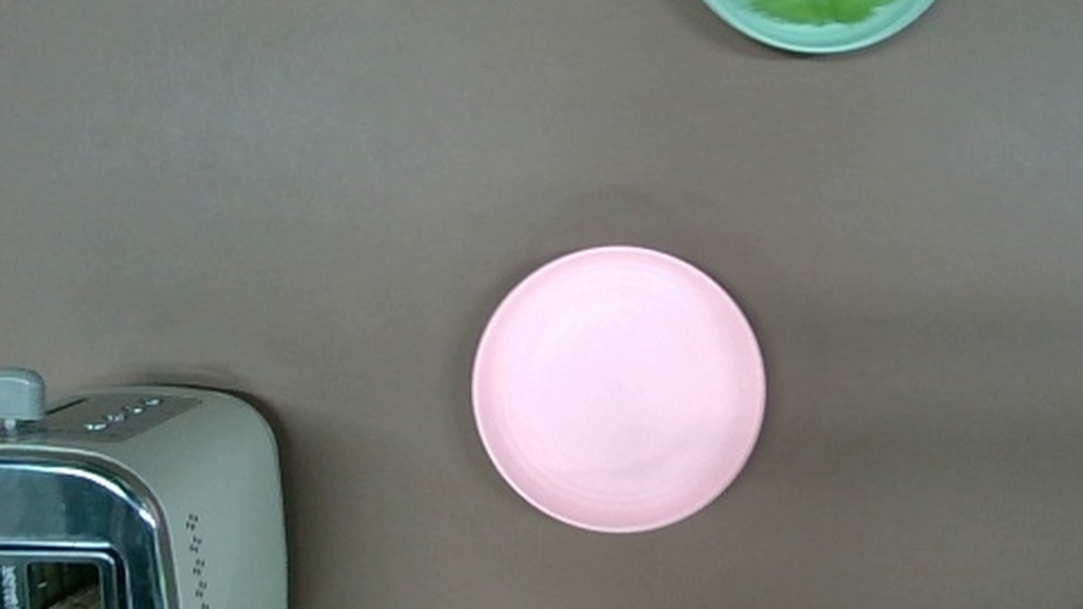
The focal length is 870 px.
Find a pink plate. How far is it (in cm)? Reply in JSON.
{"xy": [621, 362], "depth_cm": 60.7}
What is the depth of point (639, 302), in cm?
59.9
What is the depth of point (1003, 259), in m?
0.62
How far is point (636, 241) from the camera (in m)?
0.60
